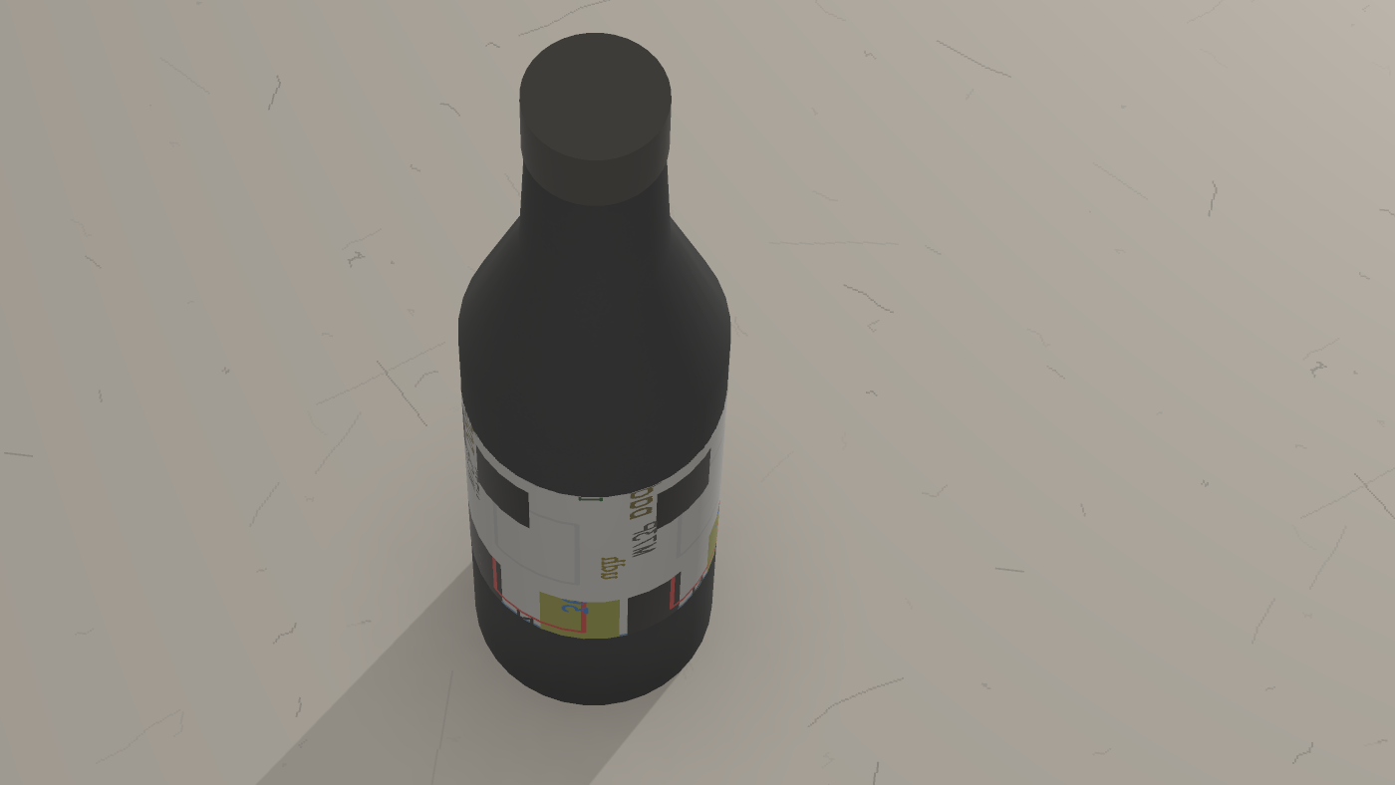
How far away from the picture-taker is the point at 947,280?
960 millimetres

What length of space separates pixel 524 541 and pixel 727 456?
0.12 meters

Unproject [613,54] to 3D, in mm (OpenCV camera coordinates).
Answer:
(-17, -67, 714)

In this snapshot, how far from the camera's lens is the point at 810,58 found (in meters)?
0.99

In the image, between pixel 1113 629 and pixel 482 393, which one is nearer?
pixel 482 393

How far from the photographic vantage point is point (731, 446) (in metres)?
0.93

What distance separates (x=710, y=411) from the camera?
793mm

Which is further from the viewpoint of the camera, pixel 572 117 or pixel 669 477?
pixel 669 477

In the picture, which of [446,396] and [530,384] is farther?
[446,396]

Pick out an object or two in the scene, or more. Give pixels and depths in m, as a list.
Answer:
- bottle (594, 392): 0.766 m

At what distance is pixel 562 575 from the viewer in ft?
2.74

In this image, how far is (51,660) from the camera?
2.953ft

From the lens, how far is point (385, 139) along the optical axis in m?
0.98

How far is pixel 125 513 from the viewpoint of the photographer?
0.92 meters

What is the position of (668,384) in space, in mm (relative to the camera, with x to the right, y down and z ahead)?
(-6, -2, 772)

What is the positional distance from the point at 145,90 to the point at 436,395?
12.5 cm

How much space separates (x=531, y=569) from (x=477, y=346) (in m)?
0.08

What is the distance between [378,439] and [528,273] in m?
0.19
